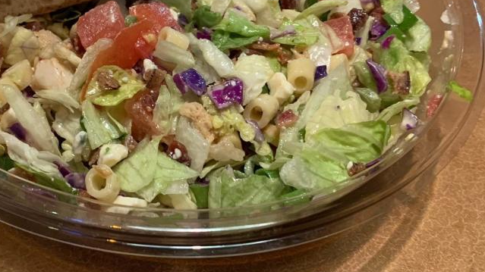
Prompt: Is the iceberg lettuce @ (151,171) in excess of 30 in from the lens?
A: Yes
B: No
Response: B

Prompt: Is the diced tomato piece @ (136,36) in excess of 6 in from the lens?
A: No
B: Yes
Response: B

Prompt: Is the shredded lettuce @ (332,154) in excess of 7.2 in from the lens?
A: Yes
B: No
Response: A

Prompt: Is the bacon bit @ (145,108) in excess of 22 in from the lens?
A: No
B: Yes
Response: A

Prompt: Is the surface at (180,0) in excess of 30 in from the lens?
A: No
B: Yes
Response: A

